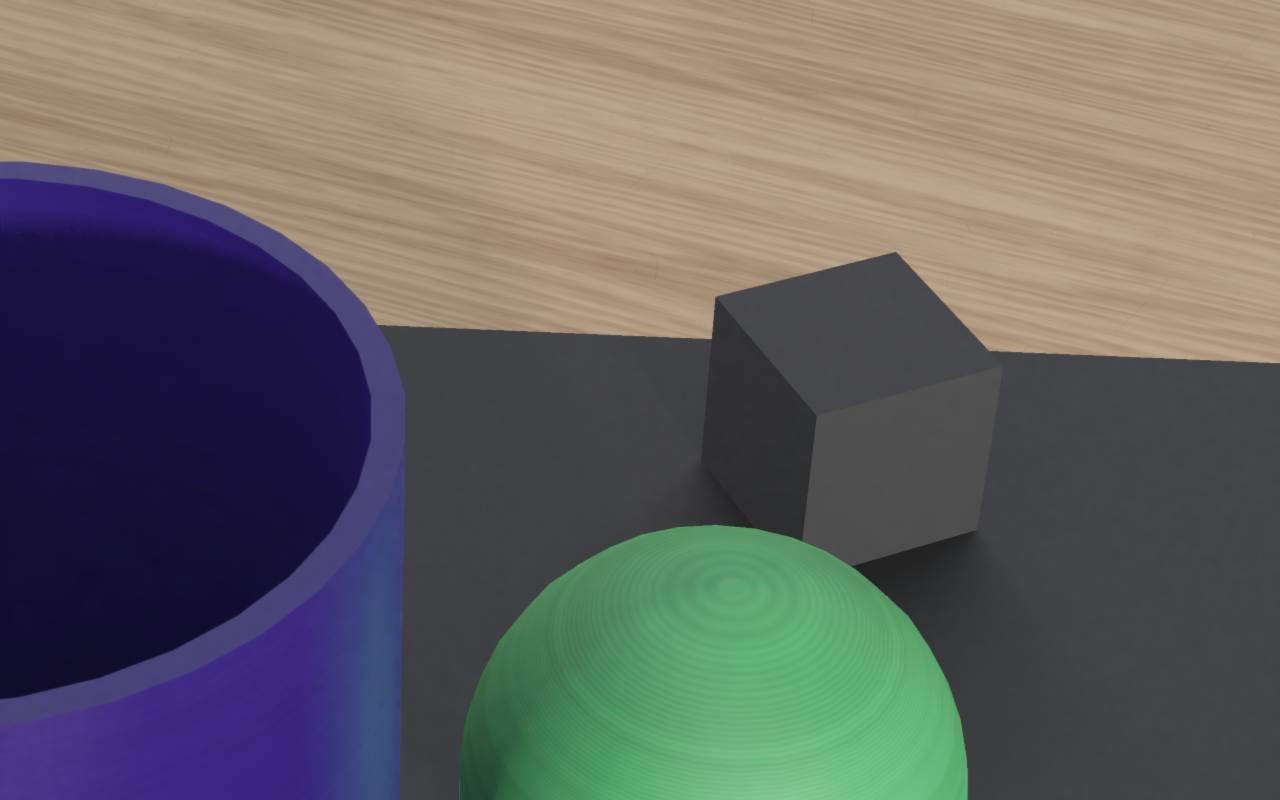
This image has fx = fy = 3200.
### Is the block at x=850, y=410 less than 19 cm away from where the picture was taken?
No

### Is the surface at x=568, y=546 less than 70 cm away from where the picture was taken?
Yes

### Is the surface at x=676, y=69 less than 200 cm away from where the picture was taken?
Yes

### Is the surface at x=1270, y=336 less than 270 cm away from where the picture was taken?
Yes

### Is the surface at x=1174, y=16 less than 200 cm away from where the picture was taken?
Yes

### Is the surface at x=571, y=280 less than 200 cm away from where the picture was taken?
Yes

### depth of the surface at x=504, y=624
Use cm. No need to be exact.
Roughly 42 cm

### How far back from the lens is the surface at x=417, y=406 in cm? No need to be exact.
Roughly 46 cm

